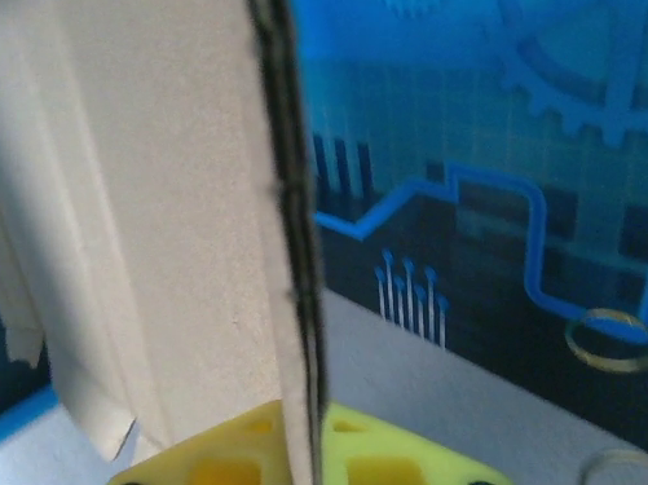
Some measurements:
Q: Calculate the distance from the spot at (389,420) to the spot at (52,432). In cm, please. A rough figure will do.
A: 48 cm
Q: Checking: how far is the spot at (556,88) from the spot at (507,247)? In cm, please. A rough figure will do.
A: 19 cm
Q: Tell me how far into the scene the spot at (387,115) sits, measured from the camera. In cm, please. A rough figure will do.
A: 61 cm
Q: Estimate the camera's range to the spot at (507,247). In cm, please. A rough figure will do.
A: 58 cm
